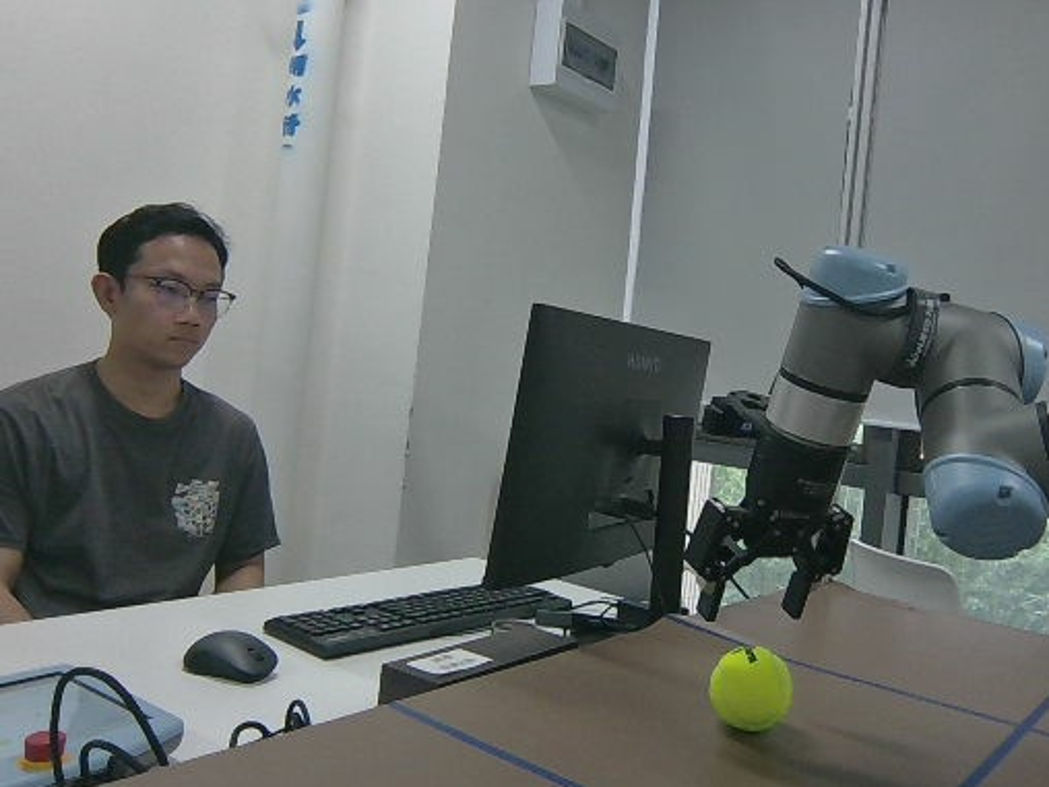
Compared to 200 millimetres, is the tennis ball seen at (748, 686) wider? no
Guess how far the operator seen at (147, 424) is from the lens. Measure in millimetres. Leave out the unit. 1549
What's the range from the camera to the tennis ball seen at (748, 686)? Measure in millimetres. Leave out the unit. 771
